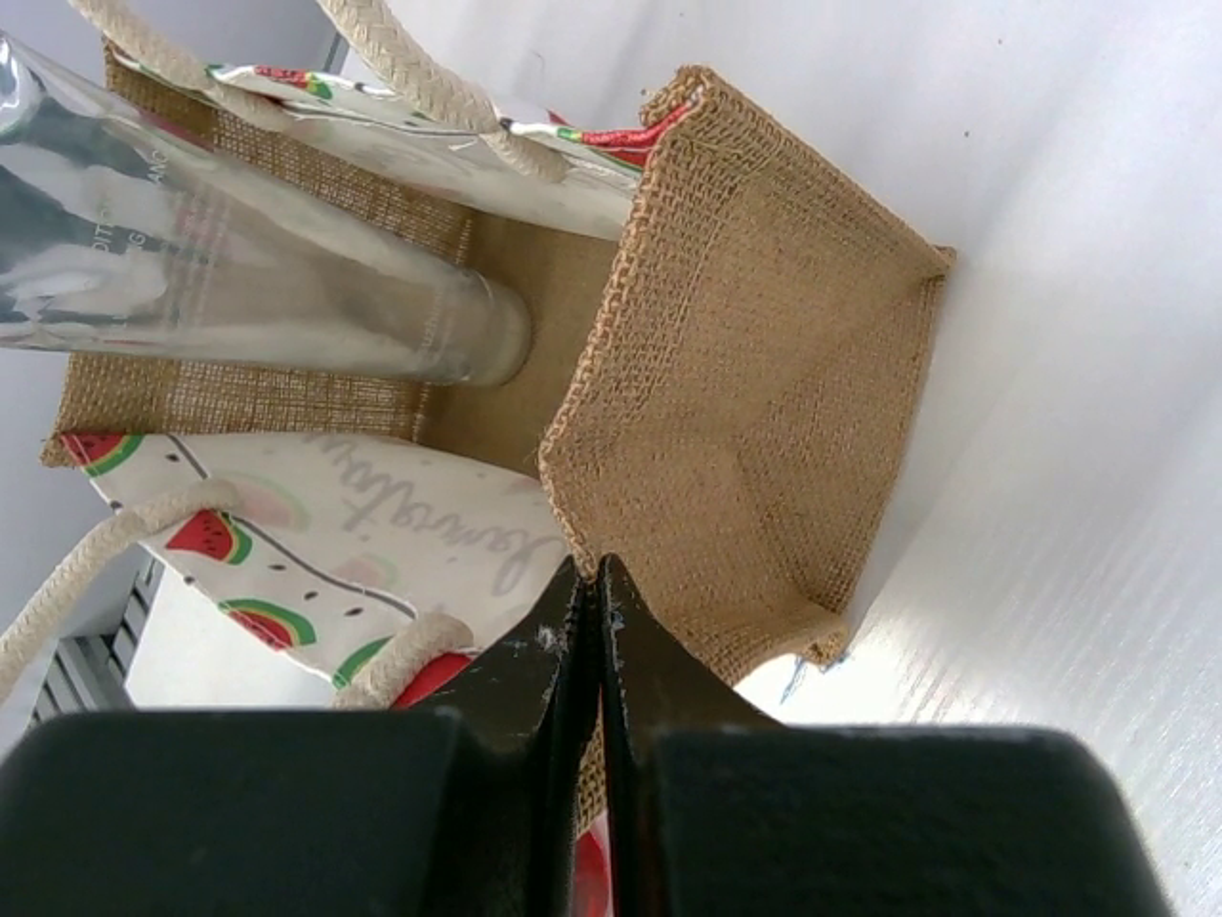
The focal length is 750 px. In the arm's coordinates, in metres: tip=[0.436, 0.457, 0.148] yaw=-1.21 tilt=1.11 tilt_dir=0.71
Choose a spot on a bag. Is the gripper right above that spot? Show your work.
Bag: pixel (707, 409)
Where the gripper would land: (769, 564)
Error right in the image ≈ 0.016 m (as if seen from straight overhead; perspective puts the point's pixel left of the landing spot)
Error up in the image ≈ 0.034 m
Image right, in the arm's axes = (cos(yaw), sin(yaw)) = (cos(-1.21), sin(-1.21)) = (0.353, -0.936)
Image up, in the arm's axes = (-sin(yaw), cos(yaw)) = (0.936, 0.353)
Move = error right × image right + error up × image up = 0.016 × (0.353, -0.936) + 0.034 × (0.936, 0.353) = (0.037, -0.003) m
Target = tip + move = (0.436, 0.457) + (0.037, -0.003) = (0.473, 0.454) m
Length of the move = √(0.037² + (-0.003)²) = 0.037 m
Lined up (within 0.02 m)? 0.037 ≥ 0.02, so no
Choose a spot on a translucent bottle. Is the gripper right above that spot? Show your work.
Translucent bottle: pixel (146, 243)
Where the gripper would land: (769, 564)
Error right in the image ≈ -0.130 m
Error up in the image ≈ 0.086 m
Image right, in the arm's axes = (cos(yaw), sin(yaw)) = (cos(-1.21), sin(-1.21)) = (0.353, -0.936)
Image up, in the arm's axes = (-sin(yaw), cos(yaw)) = (0.936, 0.353)
Move = error right × image right + error up × image up = -0.130 × (0.353, -0.936) + 0.086 × (0.936, 0.353) = (0.035, 0.152) m
Target = tip + move = (0.436, 0.457) + (0.035, 0.152) = (0.471, 0.609) m
Length of the move = √(0.035² + 0.152²) = 0.156 m
Lined up (within 0.02 m)? 0.156 ≥ 0.02, so no
